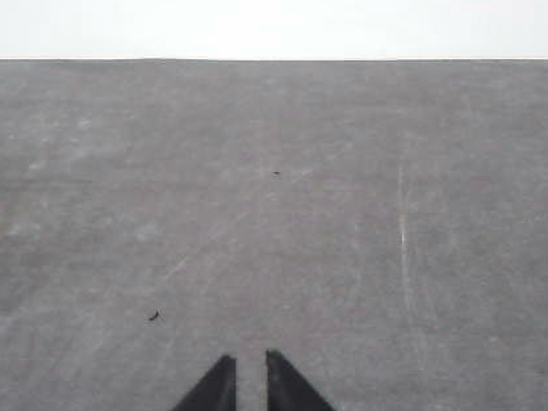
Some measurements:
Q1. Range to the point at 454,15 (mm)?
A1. Its depth is about 687 millimeters.

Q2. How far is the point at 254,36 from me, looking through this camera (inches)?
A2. About 27.0 inches.

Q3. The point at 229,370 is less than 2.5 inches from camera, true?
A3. No

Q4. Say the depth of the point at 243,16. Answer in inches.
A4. Somewhere near 26.6 inches.

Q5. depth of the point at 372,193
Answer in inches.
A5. Estimated at 16.9 inches.

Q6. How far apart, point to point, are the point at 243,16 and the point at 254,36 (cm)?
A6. About 2.5 centimeters.

